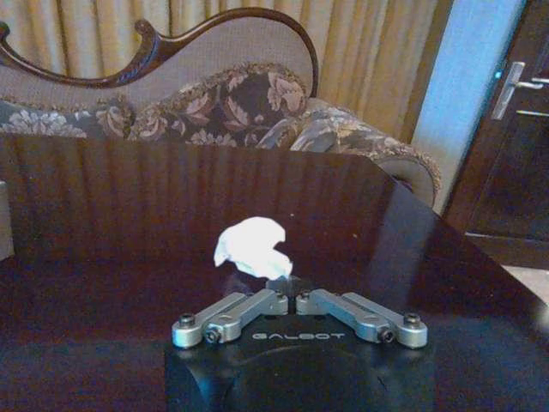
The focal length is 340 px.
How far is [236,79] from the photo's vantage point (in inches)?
52.92

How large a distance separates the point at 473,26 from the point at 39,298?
2.02 meters

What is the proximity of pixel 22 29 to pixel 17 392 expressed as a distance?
2.26 metres

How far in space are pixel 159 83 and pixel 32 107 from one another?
0.50 metres

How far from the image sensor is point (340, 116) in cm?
131.6

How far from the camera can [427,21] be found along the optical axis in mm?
2142

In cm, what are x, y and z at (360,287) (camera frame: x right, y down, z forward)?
(7.0, 6.2, 26.1)

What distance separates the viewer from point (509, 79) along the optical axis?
55.63 inches

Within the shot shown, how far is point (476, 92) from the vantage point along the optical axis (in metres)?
1.56

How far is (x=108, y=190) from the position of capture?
0.35m

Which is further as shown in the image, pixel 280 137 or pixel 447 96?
pixel 447 96

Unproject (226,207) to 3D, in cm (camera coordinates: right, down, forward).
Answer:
(-4.6, -0.1, 35.2)

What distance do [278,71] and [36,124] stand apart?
965 millimetres

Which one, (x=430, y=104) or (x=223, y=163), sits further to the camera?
(x=430, y=104)

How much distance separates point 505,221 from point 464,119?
1.897 feet

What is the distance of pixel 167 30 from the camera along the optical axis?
1.87 meters

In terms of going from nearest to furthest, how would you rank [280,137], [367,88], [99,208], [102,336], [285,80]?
[102,336] → [99,208] → [280,137] → [285,80] → [367,88]

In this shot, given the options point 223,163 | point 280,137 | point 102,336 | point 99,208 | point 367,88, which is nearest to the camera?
point 102,336

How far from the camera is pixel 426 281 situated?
0.28 metres

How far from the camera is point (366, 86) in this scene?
2.24 meters

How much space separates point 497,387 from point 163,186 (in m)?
0.34

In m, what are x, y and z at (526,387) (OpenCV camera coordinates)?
(0.151, 0.106, 0.197)

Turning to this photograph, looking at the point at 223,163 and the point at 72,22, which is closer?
the point at 223,163
